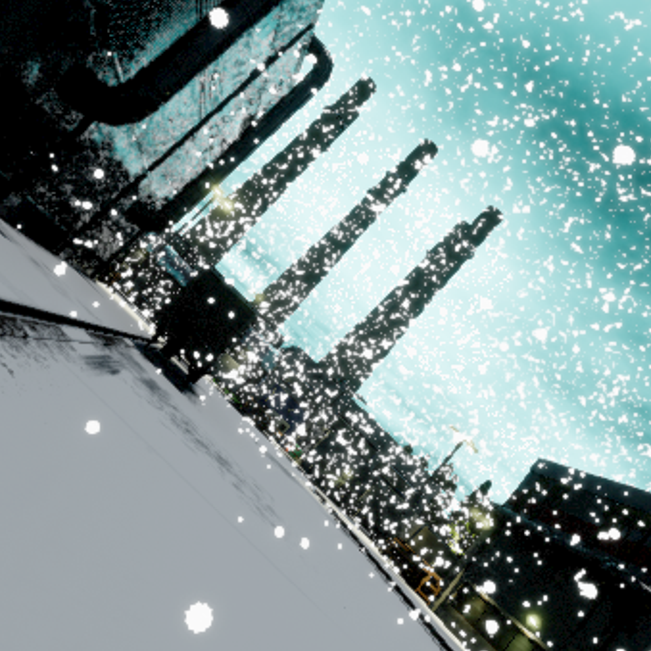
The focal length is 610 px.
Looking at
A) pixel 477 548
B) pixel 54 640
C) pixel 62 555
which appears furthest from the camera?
pixel 477 548

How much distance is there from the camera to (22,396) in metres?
5.88

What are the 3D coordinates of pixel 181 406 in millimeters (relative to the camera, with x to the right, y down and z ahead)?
(-4243, 2312, 18187)

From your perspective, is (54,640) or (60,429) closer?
(54,640)

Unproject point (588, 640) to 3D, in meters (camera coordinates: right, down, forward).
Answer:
(10.63, 12.65, 26.04)

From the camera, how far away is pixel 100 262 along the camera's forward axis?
103 ft

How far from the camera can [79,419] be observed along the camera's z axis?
6.99 m

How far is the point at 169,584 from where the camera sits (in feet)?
16.4

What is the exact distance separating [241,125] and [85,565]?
30881 mm

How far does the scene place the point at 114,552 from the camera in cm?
462

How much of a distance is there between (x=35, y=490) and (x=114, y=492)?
1.53 meters

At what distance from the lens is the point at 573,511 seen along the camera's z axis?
32949 mm

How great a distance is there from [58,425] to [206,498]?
376 centimetres

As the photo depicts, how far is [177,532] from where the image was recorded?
21.3ft

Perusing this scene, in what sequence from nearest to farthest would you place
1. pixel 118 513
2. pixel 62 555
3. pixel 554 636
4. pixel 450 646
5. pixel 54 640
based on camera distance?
1. pixel 54 640
2. pixel 62 555
3. pixel 118 513
4. pixel 450 646
5. pixel 554 636

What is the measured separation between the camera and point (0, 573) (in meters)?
3.13

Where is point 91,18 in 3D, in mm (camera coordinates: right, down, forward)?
(-5169, -6787, 13003)

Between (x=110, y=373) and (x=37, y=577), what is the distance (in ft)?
29.3

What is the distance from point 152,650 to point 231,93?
25031mm

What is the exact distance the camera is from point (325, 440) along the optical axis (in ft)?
221

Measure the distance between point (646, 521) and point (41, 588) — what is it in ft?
101

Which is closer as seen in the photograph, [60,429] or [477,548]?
[60,429]
